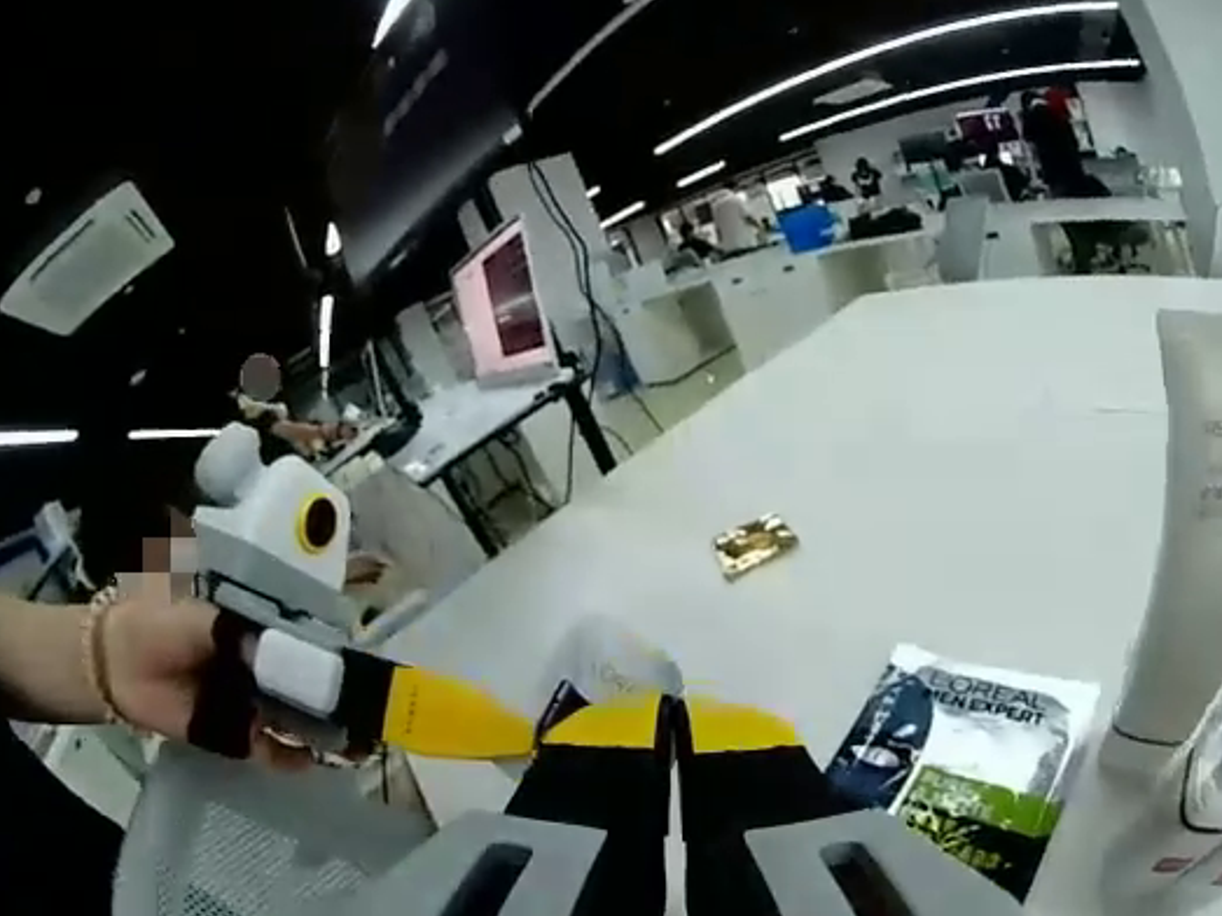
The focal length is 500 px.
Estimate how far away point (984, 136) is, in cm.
307.5
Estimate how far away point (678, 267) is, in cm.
386.6
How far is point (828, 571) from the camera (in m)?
0.329
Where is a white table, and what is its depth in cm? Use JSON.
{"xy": [963, 433], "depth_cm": 40.6}
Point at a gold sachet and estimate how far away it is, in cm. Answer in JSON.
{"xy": [753, 543], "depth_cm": 39.2}
